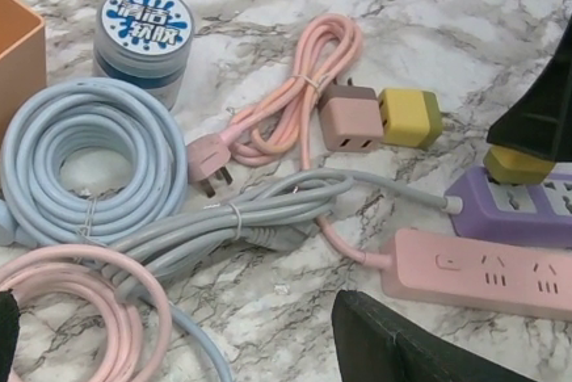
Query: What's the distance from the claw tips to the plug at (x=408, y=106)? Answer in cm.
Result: about 36.0 cm
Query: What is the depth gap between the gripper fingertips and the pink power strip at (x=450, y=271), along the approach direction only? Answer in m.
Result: about 0.145 m
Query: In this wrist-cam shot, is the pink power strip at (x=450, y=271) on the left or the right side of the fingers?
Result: right
